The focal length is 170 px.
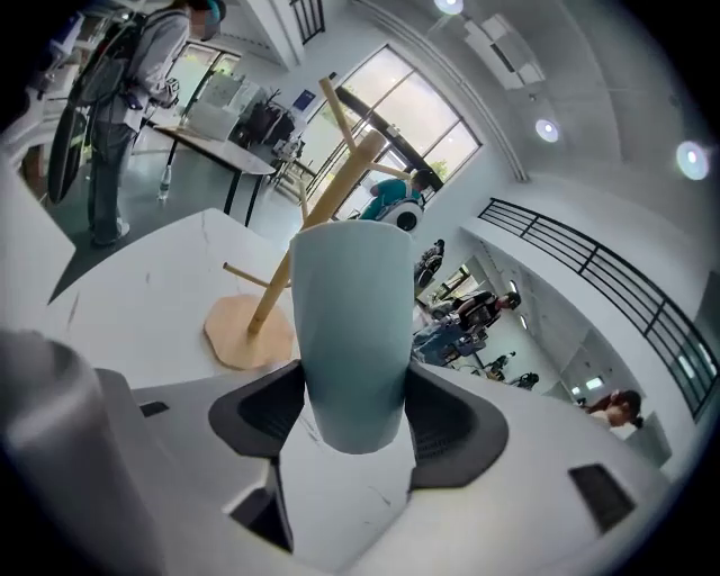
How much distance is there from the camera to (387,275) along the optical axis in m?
0.072

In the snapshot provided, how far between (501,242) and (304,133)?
197.75 inches

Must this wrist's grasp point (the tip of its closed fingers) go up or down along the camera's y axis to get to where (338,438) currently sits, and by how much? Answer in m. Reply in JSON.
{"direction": "down", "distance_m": 0.039}

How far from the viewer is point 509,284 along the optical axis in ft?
12.754

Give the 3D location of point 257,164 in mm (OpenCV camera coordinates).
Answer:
(-774, -922, 1057)

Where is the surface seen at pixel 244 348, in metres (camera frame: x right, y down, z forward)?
(-0.179, 0.105, 0.235)

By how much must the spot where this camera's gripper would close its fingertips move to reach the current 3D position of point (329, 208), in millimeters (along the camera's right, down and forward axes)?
(-22, -131, 63)

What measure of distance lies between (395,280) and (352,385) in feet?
0.173

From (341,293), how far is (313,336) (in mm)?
26

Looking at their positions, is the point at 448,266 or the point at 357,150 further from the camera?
the point at 448,266

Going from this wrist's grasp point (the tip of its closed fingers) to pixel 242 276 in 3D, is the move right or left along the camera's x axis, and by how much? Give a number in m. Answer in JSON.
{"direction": "left", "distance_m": 0.124}

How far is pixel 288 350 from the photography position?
0.288 meters

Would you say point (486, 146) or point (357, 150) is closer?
point (357, 150)

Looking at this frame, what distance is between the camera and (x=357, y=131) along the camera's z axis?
9.989 feet

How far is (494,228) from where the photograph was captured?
3.389 meters

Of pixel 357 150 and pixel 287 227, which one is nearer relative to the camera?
pixel 357 150

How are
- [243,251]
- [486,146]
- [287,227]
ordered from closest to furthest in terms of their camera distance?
[243,251]
[287,227]
[486,146]

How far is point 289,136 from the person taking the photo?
8.696 ft

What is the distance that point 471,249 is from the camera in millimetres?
4453

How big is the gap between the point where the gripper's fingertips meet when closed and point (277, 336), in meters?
0.237

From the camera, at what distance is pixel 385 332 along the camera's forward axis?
0.073 meters

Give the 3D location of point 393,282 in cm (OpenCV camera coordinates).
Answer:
(1.6, 0.0, 7.3)

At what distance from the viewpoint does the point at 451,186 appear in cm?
359.1

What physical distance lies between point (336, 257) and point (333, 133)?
4.456 meters

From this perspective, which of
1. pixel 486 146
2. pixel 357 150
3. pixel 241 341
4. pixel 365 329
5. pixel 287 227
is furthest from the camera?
pixel 486 146

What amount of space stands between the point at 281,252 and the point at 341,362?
0.509 meters

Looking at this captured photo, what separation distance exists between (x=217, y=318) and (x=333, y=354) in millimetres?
273
